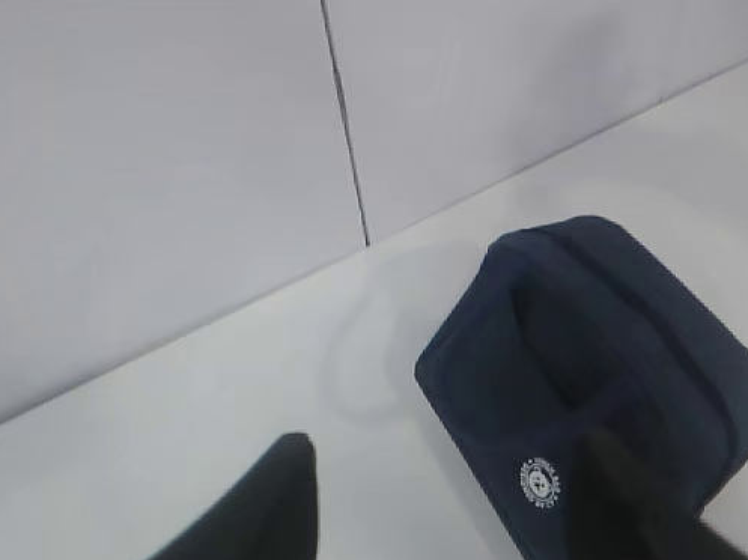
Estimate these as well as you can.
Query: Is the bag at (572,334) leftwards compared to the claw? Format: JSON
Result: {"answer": false}
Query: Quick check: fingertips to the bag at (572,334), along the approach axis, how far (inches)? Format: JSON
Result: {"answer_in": 12.5}
